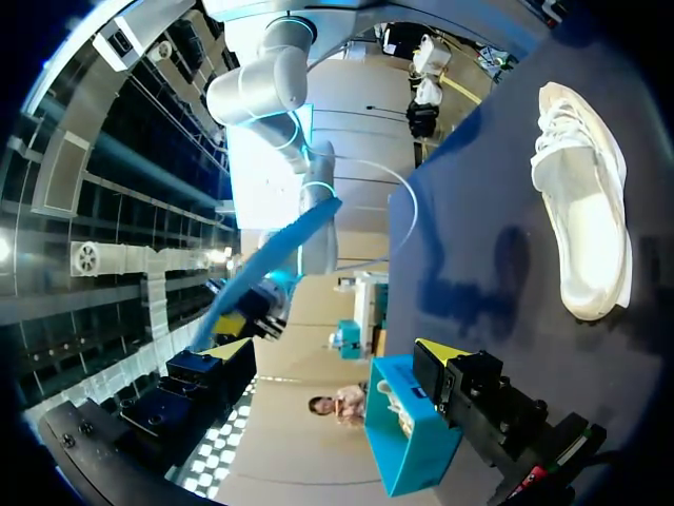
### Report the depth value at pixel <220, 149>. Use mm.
5336

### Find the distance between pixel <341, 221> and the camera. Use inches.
86.9

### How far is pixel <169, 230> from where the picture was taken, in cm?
424.6

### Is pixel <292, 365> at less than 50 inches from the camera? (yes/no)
no

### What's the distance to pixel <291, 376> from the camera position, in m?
2.490

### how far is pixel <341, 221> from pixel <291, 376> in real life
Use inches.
77.8

